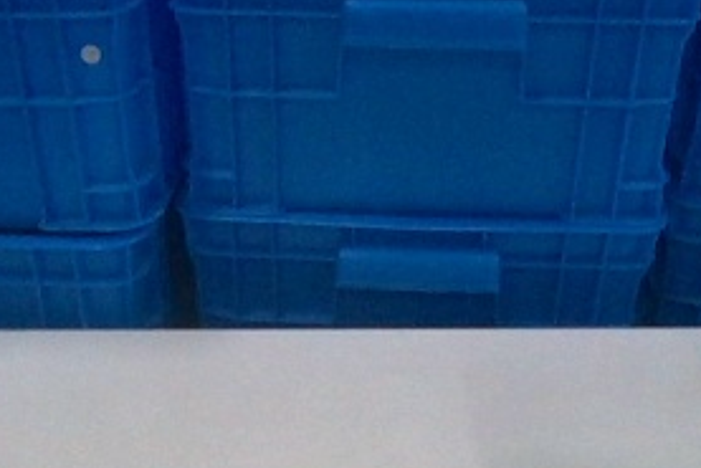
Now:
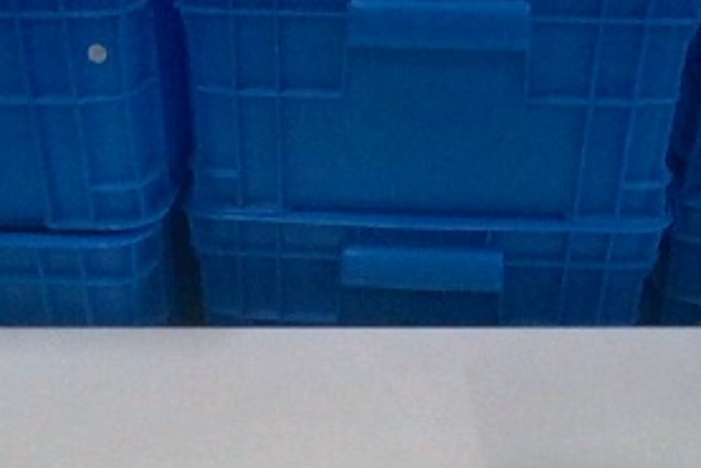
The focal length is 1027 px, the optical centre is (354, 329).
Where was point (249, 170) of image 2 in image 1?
[244, 171]
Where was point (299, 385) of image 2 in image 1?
[295, 387]
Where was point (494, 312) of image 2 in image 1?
[490, 313]
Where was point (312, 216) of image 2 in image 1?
[307, 217]
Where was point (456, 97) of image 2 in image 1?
[452, 98]
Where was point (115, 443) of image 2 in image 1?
[109, 447]
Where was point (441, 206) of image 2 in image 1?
[437, 207]
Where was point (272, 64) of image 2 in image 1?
[266, 65]
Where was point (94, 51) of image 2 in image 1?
[88, 52]
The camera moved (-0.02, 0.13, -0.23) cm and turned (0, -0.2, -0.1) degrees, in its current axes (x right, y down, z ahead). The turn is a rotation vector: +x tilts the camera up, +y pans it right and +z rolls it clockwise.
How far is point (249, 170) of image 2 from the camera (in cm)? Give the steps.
In image 1: (244, 171)
Lens distortion: small
Corrected for the turn = (244, 171) rotated by (0, 0.2, 0.1) degrees = (248, 171)
Parallax in x = 248 - 249 = -1 px, too small to triangulate
Depth ≈ 64.3 cm
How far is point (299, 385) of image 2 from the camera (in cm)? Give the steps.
In image 1: (295, 387)
Lens distortion: small
Corrected for the turn = (295, 387) rotated by (0, 0.2, 0.1) degrees = (298, 387)
Parallax in y = 387 - 385 = 2 px, too small to triangulate
Depth ≈ 58.1 cm
